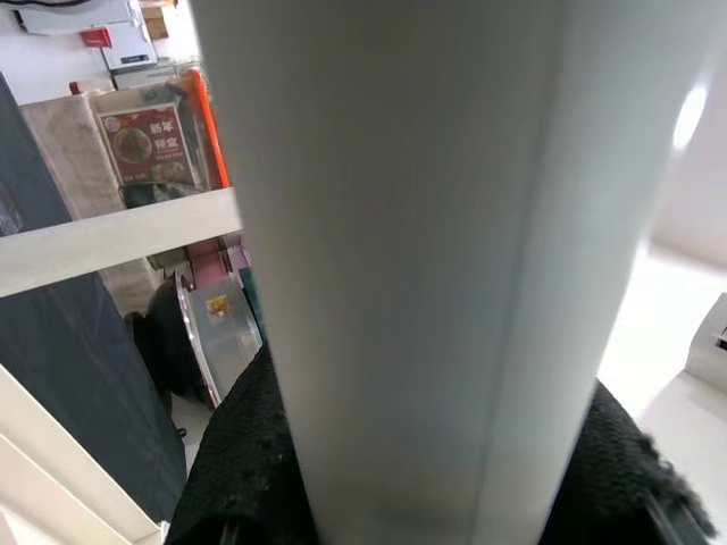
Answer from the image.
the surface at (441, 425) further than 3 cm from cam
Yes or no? yes
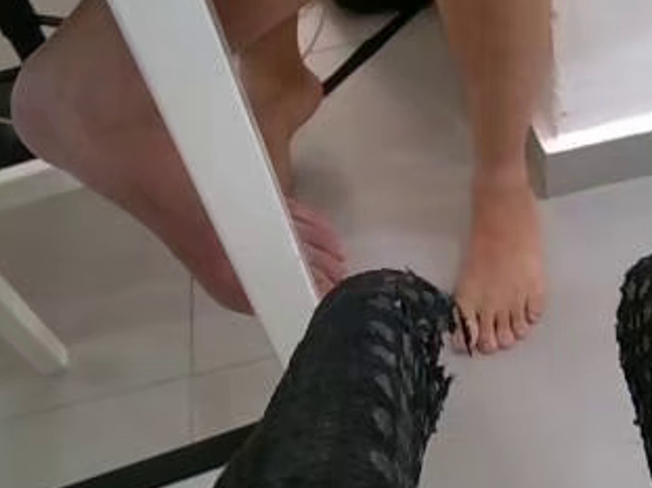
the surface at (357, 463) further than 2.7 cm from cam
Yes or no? yes
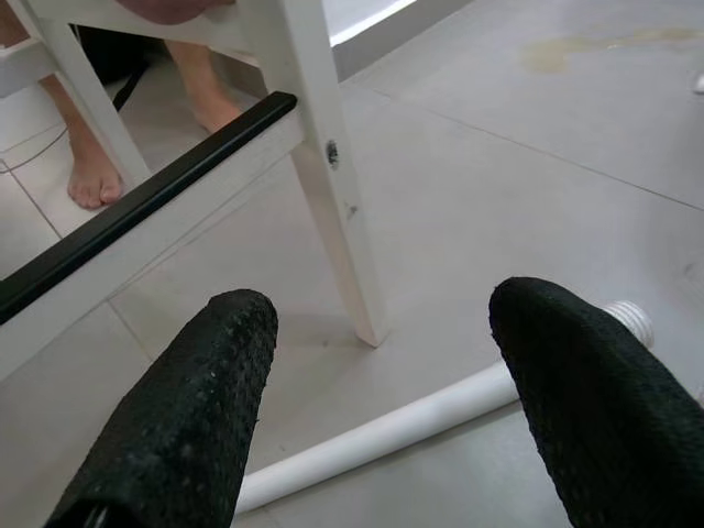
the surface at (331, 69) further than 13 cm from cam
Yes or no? yes
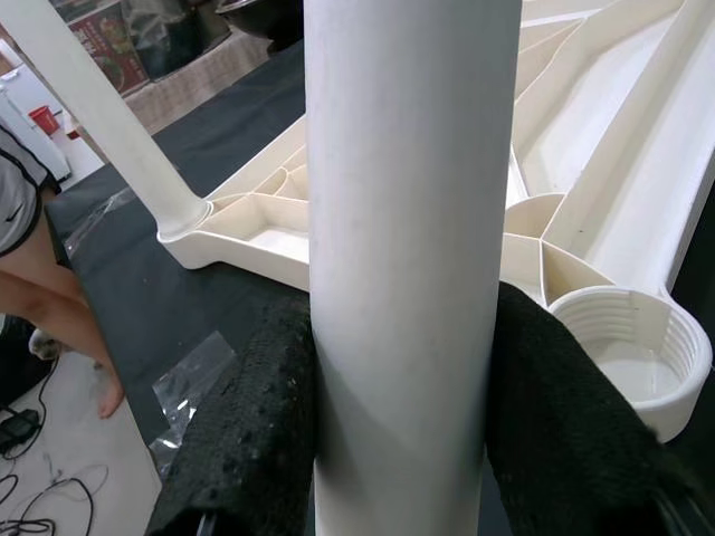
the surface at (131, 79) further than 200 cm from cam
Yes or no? no
